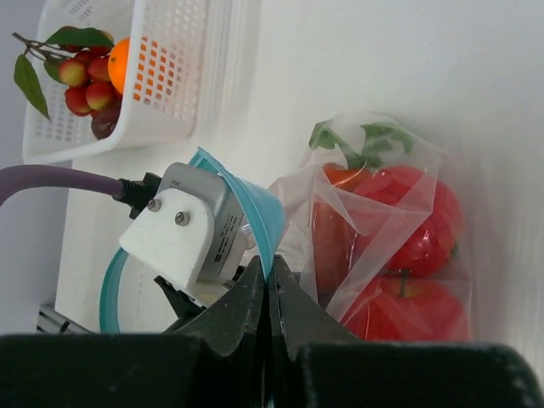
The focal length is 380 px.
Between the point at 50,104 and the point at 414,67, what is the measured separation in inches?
22.52

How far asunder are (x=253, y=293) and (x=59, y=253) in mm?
809

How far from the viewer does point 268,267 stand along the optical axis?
12.6 centimetres

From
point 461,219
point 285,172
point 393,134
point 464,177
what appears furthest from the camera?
point 285,172

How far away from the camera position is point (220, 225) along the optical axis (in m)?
0.15

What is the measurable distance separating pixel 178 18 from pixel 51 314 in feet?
1.97

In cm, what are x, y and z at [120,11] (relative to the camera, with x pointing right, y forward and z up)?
(-22.9, 57.4, 29.2)

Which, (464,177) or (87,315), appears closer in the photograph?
(464,177)

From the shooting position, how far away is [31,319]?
0.75 meters

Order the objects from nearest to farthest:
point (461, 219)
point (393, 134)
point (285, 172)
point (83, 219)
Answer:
point (461, 219), point (393, 134), point (285, 172), point (83, 219)

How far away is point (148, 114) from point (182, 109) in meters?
0.06

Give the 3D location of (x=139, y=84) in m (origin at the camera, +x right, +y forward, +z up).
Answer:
(-0.129, 0.368, 0.116)

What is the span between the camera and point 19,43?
0.72 metres

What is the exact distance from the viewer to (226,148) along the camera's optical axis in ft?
1.35

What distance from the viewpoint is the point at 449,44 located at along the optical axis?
258 mm

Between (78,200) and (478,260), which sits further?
(78,200)

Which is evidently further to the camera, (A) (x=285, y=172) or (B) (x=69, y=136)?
(B) (x=69, y=136)

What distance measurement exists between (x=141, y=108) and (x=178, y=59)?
88 mm

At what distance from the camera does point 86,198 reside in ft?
2.17

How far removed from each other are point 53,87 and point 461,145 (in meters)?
0.62

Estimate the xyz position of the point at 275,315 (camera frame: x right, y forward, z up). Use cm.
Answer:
(0.1, 8.8, -2.6)

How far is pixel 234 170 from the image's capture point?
39.8 cm

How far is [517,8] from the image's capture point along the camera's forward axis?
0.761ft
